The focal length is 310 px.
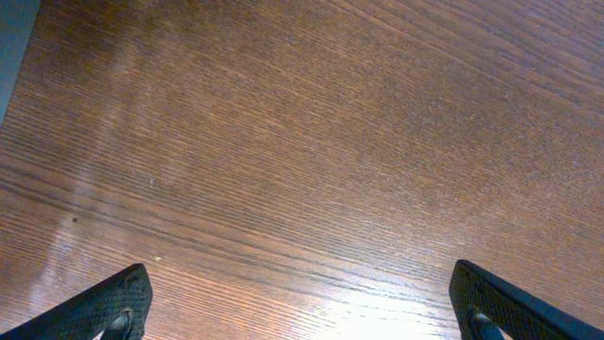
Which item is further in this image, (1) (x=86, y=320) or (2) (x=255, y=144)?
(2) (x=255, y=144)

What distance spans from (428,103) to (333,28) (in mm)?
72

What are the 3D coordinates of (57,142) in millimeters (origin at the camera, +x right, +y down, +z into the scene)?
(-140, -16, 172)

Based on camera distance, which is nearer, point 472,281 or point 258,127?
point 472,281

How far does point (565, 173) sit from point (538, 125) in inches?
1.51

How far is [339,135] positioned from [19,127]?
0.181m

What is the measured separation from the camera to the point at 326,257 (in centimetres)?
19.2

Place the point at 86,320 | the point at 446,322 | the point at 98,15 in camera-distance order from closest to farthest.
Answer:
the point at 86,320, the point at 98,15, the point at 446,322

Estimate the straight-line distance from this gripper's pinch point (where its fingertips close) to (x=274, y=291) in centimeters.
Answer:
10.7

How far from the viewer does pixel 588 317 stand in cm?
21.2

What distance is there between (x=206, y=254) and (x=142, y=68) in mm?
114

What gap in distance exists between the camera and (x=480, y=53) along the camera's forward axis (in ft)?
0.604

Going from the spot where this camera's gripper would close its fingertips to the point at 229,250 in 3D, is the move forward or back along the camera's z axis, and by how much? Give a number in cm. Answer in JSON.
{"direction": "forward", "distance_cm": 9.2}

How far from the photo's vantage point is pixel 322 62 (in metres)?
0.178

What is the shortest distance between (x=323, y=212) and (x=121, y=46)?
14.9cm

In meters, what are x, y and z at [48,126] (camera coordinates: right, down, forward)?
(-0.143, -0.025, 0.171)

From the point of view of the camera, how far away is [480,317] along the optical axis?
82 millimetres

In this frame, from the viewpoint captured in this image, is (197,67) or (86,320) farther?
(197,67)

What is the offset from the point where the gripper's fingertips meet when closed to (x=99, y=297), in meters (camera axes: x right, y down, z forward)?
(-0.048, -0.004, -0.023)

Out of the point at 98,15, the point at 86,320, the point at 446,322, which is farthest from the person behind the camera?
the point at 446,322

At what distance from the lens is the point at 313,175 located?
0.608ft

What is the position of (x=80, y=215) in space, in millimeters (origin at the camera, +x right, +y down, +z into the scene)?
(-130, 26, 178)

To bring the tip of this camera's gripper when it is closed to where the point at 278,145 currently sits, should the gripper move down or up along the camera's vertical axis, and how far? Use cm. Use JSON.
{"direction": "up", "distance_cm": 4.8}

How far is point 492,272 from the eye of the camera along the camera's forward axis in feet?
0.663

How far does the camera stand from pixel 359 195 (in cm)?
18.9

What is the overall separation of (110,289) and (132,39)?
0.146m

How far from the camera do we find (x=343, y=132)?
18.4 centimetres
